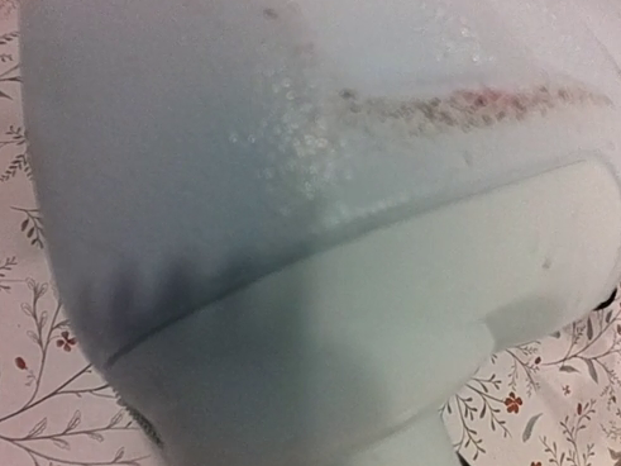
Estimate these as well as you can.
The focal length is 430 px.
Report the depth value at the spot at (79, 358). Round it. 22 cm.
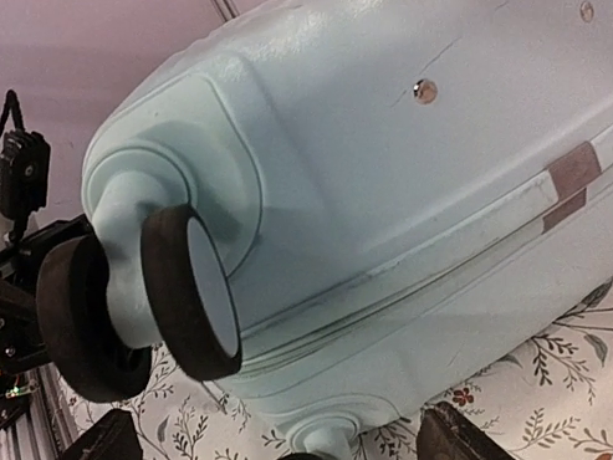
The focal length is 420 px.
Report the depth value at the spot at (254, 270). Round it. 17 cm.
